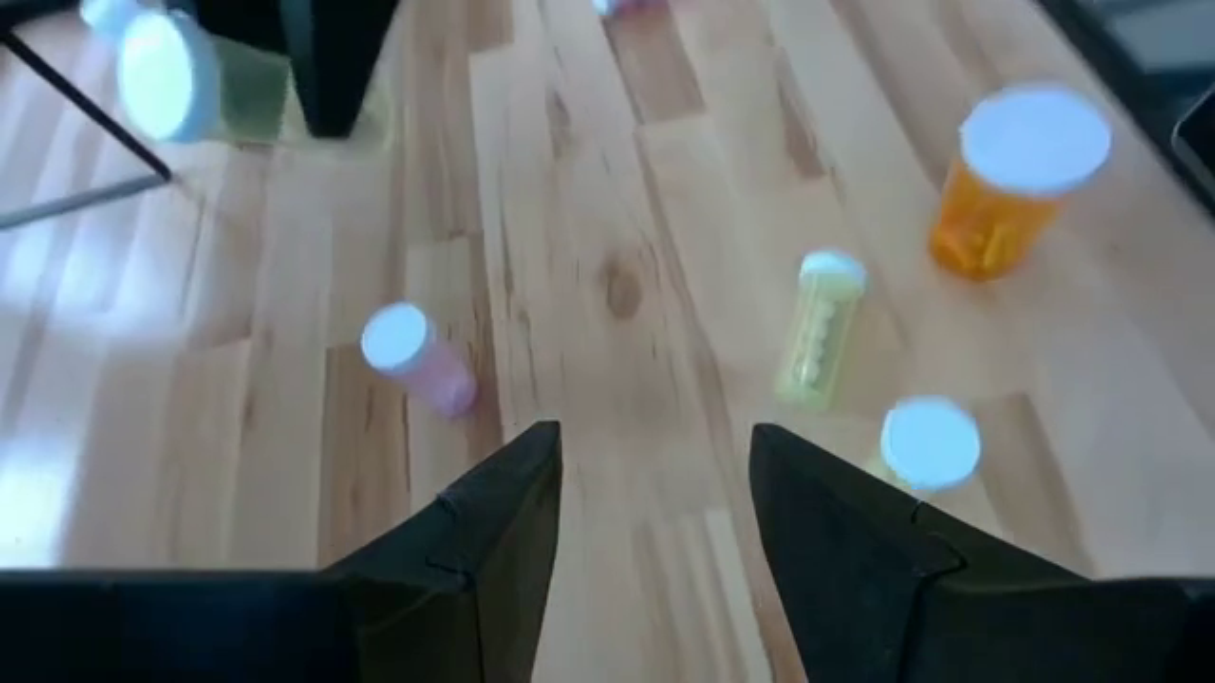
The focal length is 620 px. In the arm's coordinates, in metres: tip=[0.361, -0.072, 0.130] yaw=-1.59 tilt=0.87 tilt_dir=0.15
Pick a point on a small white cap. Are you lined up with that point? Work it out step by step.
Small white cap: at (931, 429)
Spot straight below the gripper: (711, 574)
Error right in the image ≈ 0.070 m
Error up in the image ≈ 0.029 m
Image right, in the arm's axes = (cos(yaw), sin(yaw)) = (cos(-1.59), sin(-1.59)) = (-0.019, -1.000)
Image up, in the arm's axes = (-sin(yaw), cos(yaw)) = (1.000, -0.019)
Move = error right × image right + error up × image up = 0.070 × (-0.019, -1.000) + 0.029 × (1.000, -0.019) = (0.028, -0.071) m
Target = tip + move = (0.361, -0.072) + (0.028, -0.071) = (0.389, -0.143) m
Distance to move = √(0.028² + (-0.071)²) = 0.076 m
Lined up (within 0.02 m)? 0.076 ≥ 0.02, so no
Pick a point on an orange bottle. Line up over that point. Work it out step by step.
Orange bottle: at (1035, 131)
Spot straight below the gripper: (711, 574)
Error right in the image ≈ 0.126 m
Error up in the image ≈ 0.133 m
Image right, in the arm's axes = (cos(yaw), sin(yaw)) = (cos(-1.59), sin(-1.59)) = (-0.019, -1.000)
Image up, in the arm's axes = (-sin(yaw), cos(yaw)) = (1.000, -0.019)
Move = error right × image right + error up × image up = 0.126 × (-0.019, -1.000) + 0.133 × (1.000, -0.019) = (0.131, -0.129) m
Target = tip + move = (0.361, -0.072) + (0.131, -0.129) = (0.492, -0.201) m
Distance to move = √(0.131² + (-0.129)²) = 0.184 m
Lined up before the move (within 0.02 m)? 0.184 ≥ 0.02, so no
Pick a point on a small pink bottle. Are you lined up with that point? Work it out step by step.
Small pink bottle: at (407, 351)
Spot straight below the gripper: (711, 574)
Error right in the image ≈ -0.101 m
Error up in the image ≈ 0.071 m
Image right, in the arm's axes = (cos(yaw), sin(yaw)) = (cos(-1.59), sin(-1.59)) = (-0.019, -1.000)
Image up, in the arm's axes = (-sin(yaw), cos(yaw)) = (1.000, -0.019)
Move = error right × image right + error up × image up = -0.101 × (-0.019, -1.000) + 0.071 × (1.000, -0.019) = (0.073, 0.100) m
Target = tip + move = (0.361, -0.072) + (0.073, 0.100) = (0.434, 0.028) m
Distance to move = √(0.073² + 0.100²) = 0.124 m
Lined up (within 0.02 m)? 0.124 ≥ 0.02, so no
